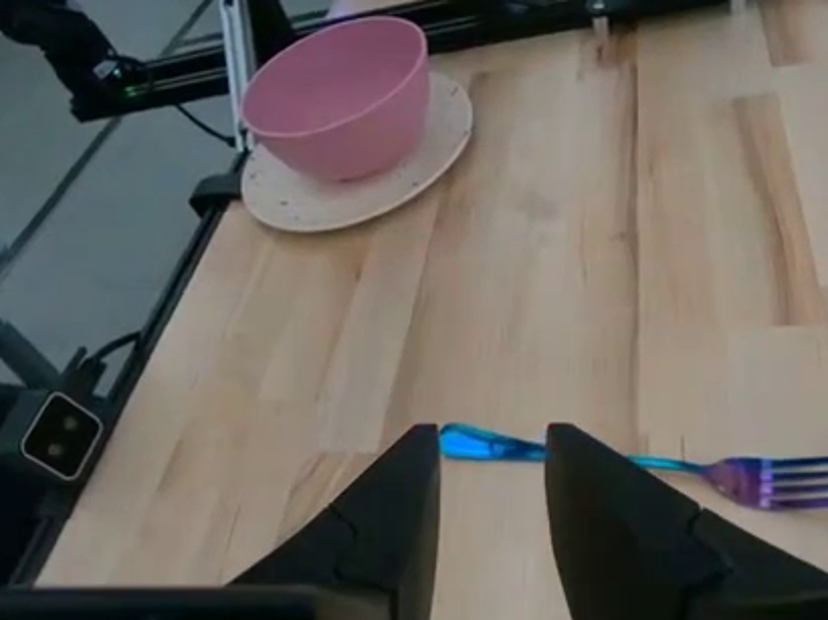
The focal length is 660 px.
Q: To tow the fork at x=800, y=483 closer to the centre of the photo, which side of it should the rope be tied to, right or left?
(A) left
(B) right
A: A
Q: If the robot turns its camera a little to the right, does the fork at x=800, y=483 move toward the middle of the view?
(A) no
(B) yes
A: B
